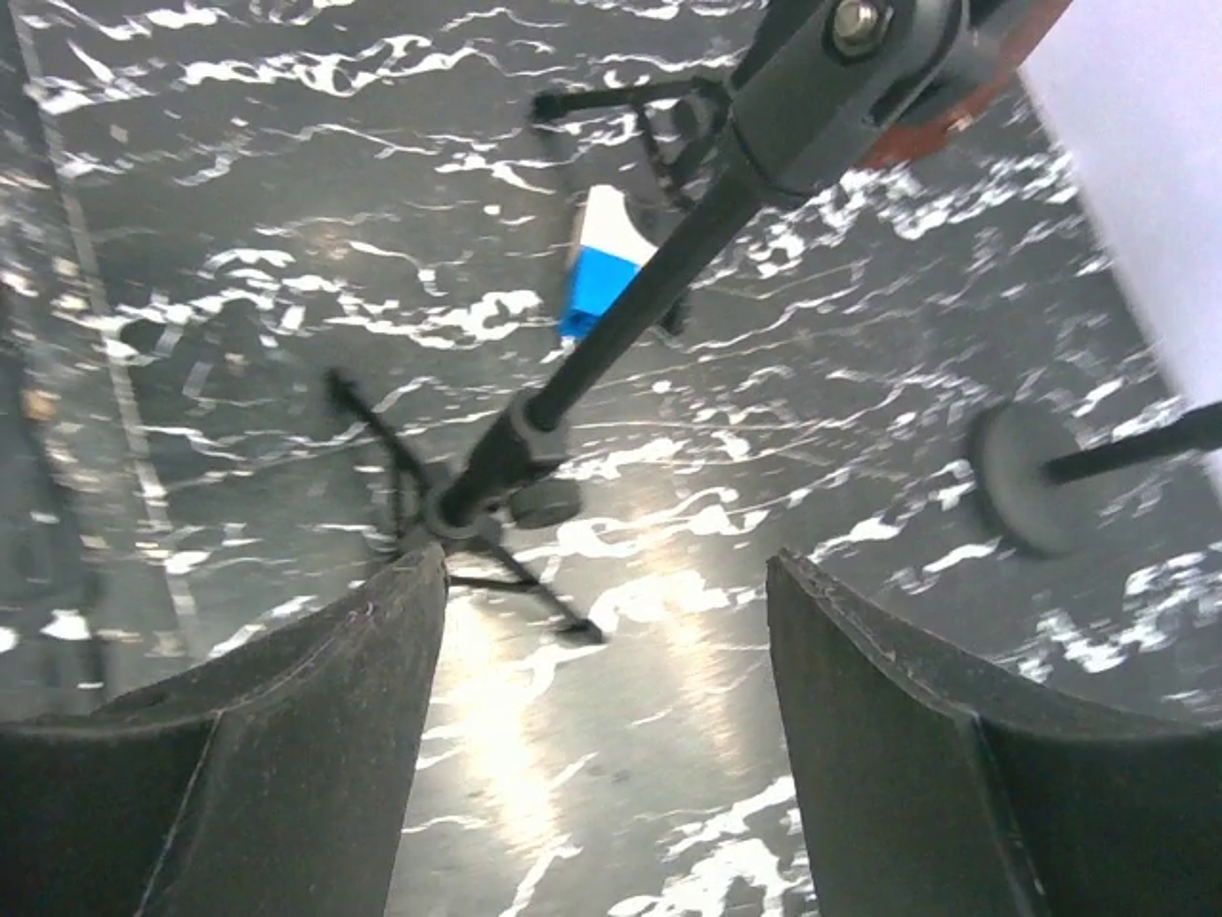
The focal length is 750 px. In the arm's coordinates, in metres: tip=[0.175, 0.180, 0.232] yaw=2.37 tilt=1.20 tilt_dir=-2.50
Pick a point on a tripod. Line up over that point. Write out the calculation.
Tripod: at (860, 65)
Going straight down, the gripper lands at: (434, 645)
Gap right in the picture ≈ 0.014 m
Gap up in the picture ≈ 0.065 m
Picture right, in the arm's axes = (cos(yaw), sin(yaw)) = (cos(2.37), sin(2.37)) = (-0.717, 0.697)
Picture up, in the arm's axes = (-sin(yaw), cos(yaw)) = (-0.697, -0.717)
Move = gap right * picture right + gap up * picture up = 0.014 * (-0.717, 0.697) + 0.065 * (-0.697, -0.717) = (-0.055, -0.037) m
Target = tip + move = (0.175, 0.180) + (-0.055, -0.037) = (0.120, 0.143) m
Distance to move = sqrt((-0.055)^2 + (-0.037)^2) = 0.066 m
Lined up already (within 0.02 m)? 0.066 >= 0.02, so no
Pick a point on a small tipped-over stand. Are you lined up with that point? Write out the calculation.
Small tipped-over stand: at (1041, 497)
Going straight down, the gripper lands at: (434, 645)
Gap right in the picture ≈ 0.381 m
Gap up in the picture ≈ 0.102 m
Picture right, in the arm's axes = (cos(yaw), sin(yaw)) = (cos(2.37), sin(2.37)) = (-0.717, 0.697)
Picture up, in the arm's axes = (-sin(yaw), cos(yaw)) = (-0.697, -0.717)
Move = gap right * picture right + gap up * picture up = 0.381 * (-0.717, 0.697) + 0.102 * (-0.697, -0.717) = (-0.344, 0.192) m
Target = tip + move = (0.175, 0.180) + (-0.344, 0.192) = (-0.169, 0.372) m
Distance to move = sqrt((-0.344)^2 + 0.192^2) = 0.394 m
Lined up (within 0.02 m)? 0.394 >= 0.02, so no
